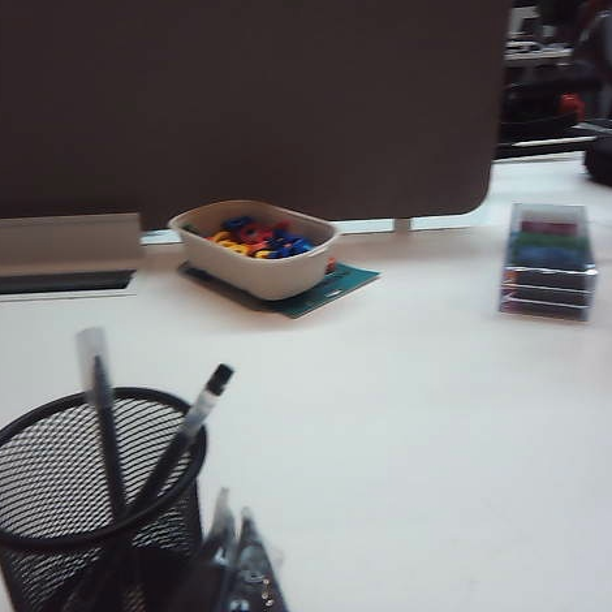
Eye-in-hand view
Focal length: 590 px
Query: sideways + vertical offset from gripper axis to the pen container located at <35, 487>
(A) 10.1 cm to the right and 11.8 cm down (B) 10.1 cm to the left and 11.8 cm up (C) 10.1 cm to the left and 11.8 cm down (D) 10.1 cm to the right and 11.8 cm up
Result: (C)
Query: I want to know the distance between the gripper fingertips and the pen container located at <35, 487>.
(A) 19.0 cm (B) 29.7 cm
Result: (A)
